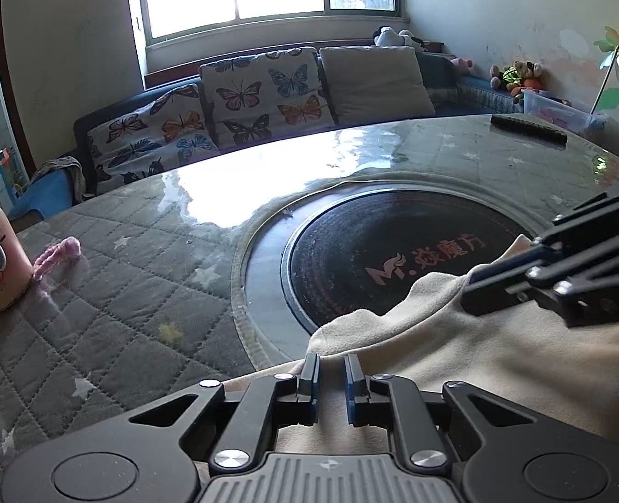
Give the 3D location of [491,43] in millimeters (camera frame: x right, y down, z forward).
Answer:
(1146, -1393, 1660)

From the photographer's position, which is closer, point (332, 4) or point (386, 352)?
point (386, 352)

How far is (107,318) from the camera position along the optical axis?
235 millimetres

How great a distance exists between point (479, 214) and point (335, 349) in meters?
0.227

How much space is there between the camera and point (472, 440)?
0.062m

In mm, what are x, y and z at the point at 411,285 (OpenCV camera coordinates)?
(74, 24, 236)

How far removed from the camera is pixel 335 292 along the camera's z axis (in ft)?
0.783

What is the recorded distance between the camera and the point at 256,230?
31.2cm

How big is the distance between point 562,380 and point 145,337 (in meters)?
0.270

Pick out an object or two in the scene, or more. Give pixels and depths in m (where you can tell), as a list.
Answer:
- pink fuzzy cord (57, 256)
- round dark hotplate (386, 251): 0.270 m
- cream garment (510, 356): 0.154 m
- quilted worktop (115, 288): 0.265 m

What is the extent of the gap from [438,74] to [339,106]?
75.5 centimetres

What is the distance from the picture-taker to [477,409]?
7.7 centimetres

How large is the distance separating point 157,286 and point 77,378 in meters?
0.102

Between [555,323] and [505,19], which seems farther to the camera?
[505,19]

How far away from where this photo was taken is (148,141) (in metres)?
1.405

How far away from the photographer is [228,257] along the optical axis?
28.1 centimetres

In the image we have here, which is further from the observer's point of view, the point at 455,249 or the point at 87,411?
the point at 455,249

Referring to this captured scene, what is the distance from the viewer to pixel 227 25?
6.740 ft
